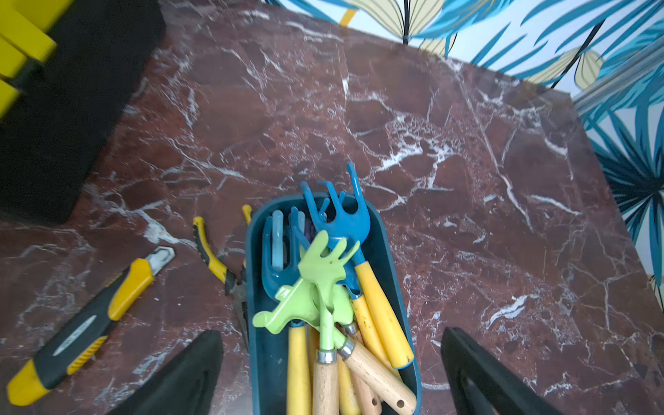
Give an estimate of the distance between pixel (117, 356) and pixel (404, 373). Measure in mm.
Approximately 303 mm
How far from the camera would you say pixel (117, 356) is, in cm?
Approximately 23.9 cm
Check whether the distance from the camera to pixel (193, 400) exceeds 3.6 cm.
Yes
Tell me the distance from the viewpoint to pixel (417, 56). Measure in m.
Approximately 0.527 m
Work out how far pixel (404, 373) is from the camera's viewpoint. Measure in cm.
Approximately 25.4 cm
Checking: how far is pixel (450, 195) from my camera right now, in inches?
Approximately 16.4 in
